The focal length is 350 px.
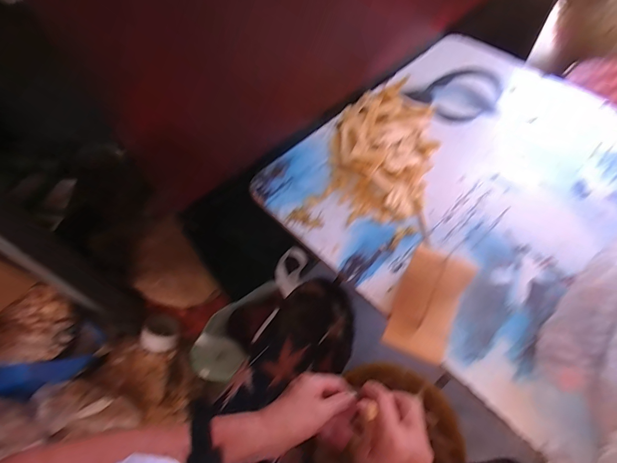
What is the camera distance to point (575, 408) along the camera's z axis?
1.295 ft

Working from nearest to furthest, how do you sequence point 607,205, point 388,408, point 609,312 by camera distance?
point 388,408 < point 609,312 < point 607,205

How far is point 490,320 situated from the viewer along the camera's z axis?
0.454m

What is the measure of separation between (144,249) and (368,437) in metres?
0.688

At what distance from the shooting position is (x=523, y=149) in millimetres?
591

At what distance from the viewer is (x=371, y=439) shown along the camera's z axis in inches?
14.39

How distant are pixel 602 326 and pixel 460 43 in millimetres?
581

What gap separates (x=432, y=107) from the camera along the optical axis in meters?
0.642

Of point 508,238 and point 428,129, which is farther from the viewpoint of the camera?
point 428,129

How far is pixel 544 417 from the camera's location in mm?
392

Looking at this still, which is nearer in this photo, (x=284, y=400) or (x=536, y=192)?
(x=284, y=400)

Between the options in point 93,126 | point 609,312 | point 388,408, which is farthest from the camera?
point 93,126

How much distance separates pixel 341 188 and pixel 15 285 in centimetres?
59.1

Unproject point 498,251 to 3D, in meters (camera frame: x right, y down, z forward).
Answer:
(0.267, 0.028, 0.500)

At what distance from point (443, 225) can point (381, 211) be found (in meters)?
0.092

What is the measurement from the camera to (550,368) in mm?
407

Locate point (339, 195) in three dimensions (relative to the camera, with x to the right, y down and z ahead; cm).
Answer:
(4.8, -5.7, 55.7)

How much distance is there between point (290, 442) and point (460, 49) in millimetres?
755

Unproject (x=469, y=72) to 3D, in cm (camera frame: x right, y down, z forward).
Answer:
(31.3, -30.8, 68.8)

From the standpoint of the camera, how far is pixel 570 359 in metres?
0.400

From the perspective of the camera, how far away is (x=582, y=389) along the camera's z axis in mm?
403

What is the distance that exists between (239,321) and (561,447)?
64.1 cm

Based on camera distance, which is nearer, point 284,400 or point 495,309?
point 284,400
